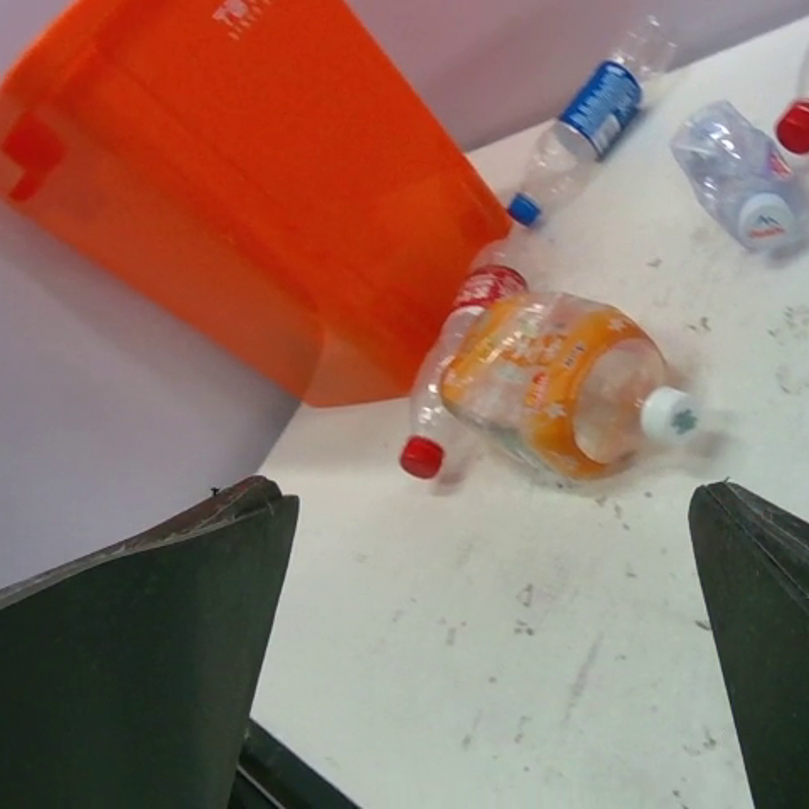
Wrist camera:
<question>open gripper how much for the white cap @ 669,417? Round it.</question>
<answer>3cm.</answer>
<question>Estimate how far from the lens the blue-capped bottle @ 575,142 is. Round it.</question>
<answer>70cm.</answer>
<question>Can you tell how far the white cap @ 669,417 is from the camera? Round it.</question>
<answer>39cm.</answer>
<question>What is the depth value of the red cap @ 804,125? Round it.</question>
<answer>48cm.</answer>
